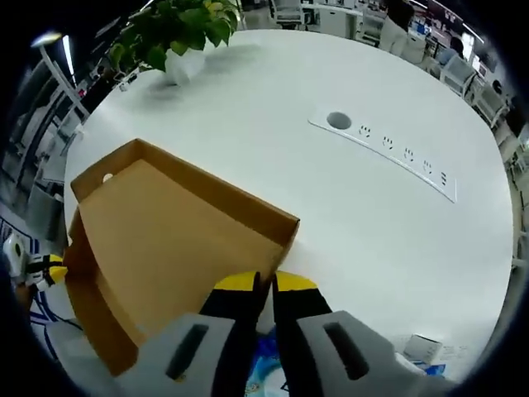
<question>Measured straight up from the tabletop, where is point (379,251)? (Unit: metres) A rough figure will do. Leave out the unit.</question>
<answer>0.00</answer>
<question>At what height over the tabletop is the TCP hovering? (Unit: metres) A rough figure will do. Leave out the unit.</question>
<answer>0.05</answer>
